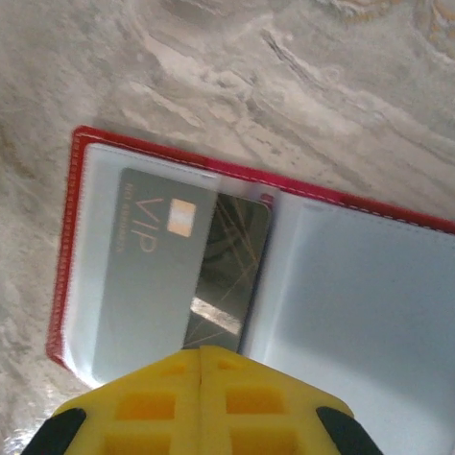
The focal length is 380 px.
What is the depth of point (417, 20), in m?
0.092
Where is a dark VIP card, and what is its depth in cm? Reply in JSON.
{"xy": [240, 222], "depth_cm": 11.6}
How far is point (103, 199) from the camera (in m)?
0.141
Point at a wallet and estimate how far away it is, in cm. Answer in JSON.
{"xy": [374, 306], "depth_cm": 10.6}
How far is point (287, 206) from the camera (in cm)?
11.4
